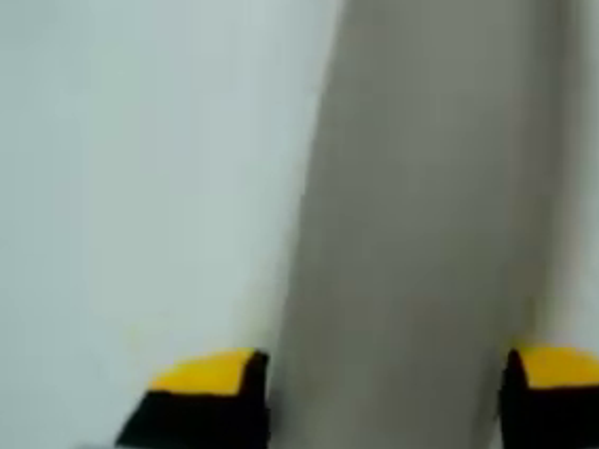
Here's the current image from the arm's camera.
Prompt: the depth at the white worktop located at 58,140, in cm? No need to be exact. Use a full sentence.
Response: The white worktop located at 58,140 sits 15 centimeters from the camera.

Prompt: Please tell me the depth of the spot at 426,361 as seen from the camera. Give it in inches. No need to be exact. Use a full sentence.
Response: Looking through the camera, the spot at 426,361 is about 4 inches away.

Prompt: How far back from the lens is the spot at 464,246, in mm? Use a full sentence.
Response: The spot at 464,246 has a depth from the camera of 92 millimeters.

